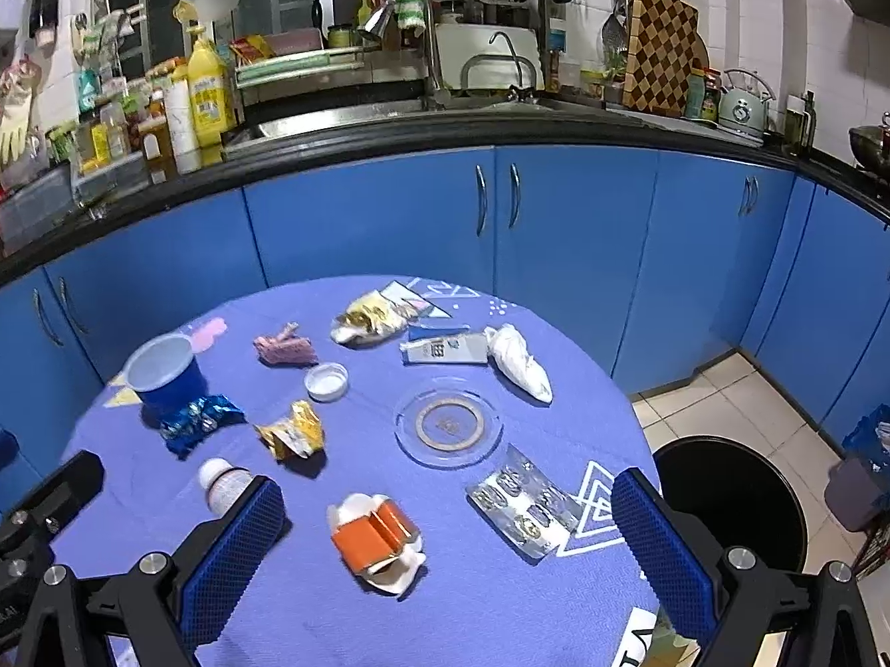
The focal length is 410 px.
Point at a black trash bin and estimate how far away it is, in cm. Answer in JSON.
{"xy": [714, 478], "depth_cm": 39.6}
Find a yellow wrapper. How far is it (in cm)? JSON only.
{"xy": [298, 434], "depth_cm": 27.4}
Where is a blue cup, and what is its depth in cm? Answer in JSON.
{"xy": [172, 382], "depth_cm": 30.6}
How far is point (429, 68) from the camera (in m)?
0.783
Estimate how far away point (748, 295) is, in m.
1.063
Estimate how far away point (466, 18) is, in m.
0.814
